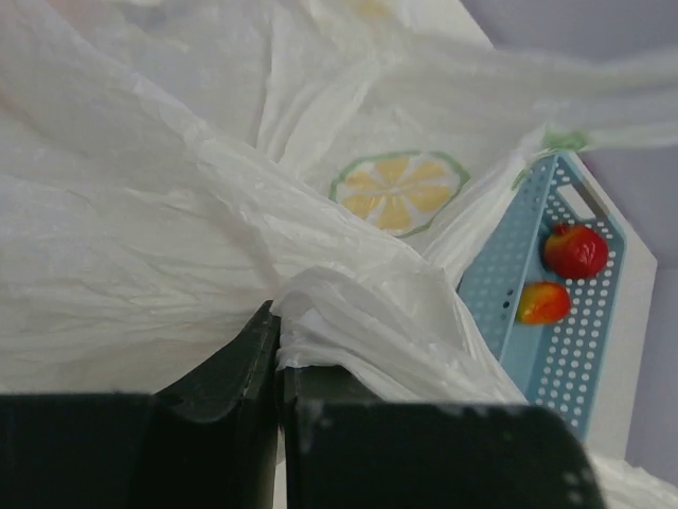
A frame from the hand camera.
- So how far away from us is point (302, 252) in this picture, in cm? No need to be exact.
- about 17 centimeters
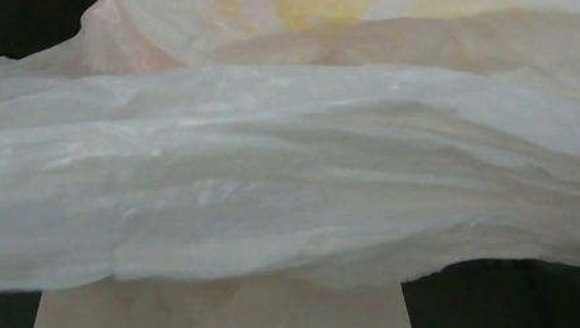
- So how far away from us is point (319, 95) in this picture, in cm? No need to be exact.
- about 9 centimeters
